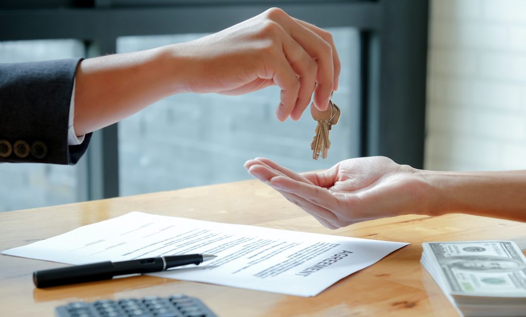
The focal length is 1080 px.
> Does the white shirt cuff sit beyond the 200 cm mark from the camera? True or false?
False.
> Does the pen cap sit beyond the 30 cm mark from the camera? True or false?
True.
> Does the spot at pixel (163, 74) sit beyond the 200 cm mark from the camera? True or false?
False.
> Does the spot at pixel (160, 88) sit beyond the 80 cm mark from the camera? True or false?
True.
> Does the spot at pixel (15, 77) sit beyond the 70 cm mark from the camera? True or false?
True.
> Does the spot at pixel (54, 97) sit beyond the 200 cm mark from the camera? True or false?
False.
